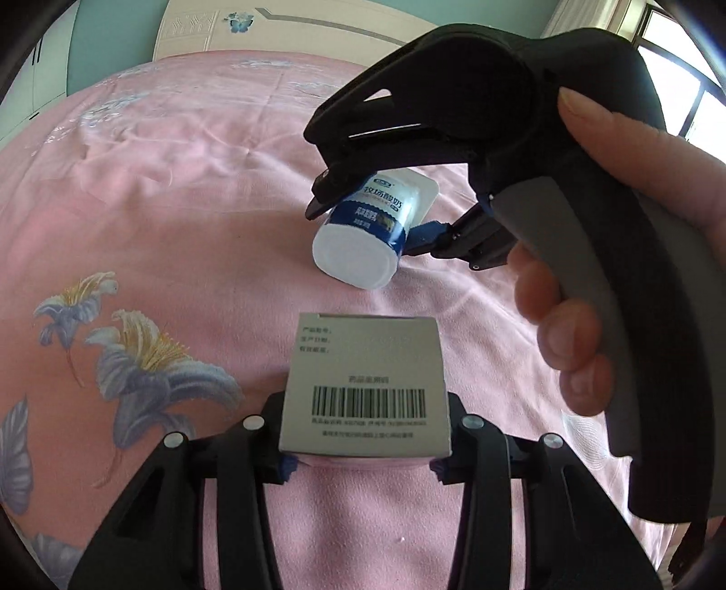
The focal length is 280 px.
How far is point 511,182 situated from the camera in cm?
6.9

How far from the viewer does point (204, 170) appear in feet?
0.618

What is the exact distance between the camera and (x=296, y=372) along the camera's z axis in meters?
0.070

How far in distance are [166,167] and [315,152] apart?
15.1cm

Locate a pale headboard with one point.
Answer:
(272, 27)

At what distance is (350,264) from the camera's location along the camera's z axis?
0.145 m

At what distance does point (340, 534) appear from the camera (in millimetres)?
81

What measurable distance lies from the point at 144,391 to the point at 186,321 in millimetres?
40

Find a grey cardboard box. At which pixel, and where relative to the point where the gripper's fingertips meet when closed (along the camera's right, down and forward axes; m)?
(363, 363), offset (-0.001, -0.018, -0.058)

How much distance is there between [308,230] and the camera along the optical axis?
0.175 m

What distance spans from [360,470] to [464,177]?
36.1 centimetres

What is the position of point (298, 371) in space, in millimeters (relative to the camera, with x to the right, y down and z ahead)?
(-18, 18, 70)

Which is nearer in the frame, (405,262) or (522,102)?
(522,102)

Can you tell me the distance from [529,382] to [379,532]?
0.132 m

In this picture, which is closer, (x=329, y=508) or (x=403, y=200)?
(x=329, y=508)

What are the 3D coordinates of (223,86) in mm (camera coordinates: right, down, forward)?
(-303, -455, 395)

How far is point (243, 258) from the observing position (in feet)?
0.477

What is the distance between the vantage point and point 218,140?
8.96 inches

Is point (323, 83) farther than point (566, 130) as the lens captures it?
Yes

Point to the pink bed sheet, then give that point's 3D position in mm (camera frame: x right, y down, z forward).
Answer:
(181, 204), at (-131, -69, 156)

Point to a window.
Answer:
[694,68]
